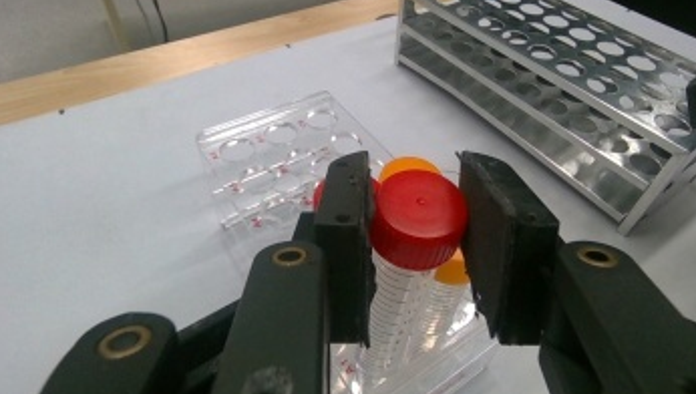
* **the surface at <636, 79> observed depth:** 263mm
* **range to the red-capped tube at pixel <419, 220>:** 98mm
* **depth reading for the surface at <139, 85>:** 411mm
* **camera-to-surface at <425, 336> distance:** 133mm
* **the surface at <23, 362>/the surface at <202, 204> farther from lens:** the surface at <202, 204>
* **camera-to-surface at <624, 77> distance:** 264mm
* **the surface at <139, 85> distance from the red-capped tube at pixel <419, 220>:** 393mm
